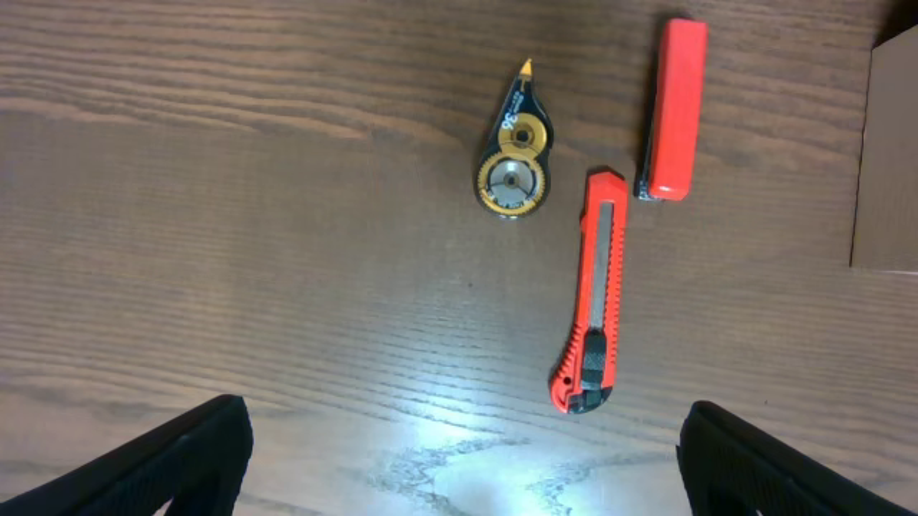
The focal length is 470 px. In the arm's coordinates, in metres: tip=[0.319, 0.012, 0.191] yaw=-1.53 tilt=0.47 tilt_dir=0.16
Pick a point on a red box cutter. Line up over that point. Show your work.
Red box cutter: pixel (584, 373)
Where the gripper would land: (479, 314)
Offset right in the picture ≈ 0.065 m
Offset up in the picture ≈ -0.033 m
Picture right, in the arm's axes = (cos(yaw), sin(yaw)) = (cos(-1.53), sin(-1.53)) = (0.041, -0.999)
Picture up, in the arm's axes = (-sin(yaw), cos(yaw)) = (0.999, 0.041)
Move = offset right * picture right + offset up * picture up = 0.065 * (0.041, -0.999) + (-0.033) * (0.999, 0.041) = (-0.030, -0.066) m
Target = tip + move = (0.319, 0.012) + (-0.030, -0.066) = (0.289, -0.054) m
Length of the move = sqrt((-0.030)^2 + (-0.066)^2) = 0.072 m
Lined up before moving (within 0.02 m)? 0.072 >= 0.02, so no
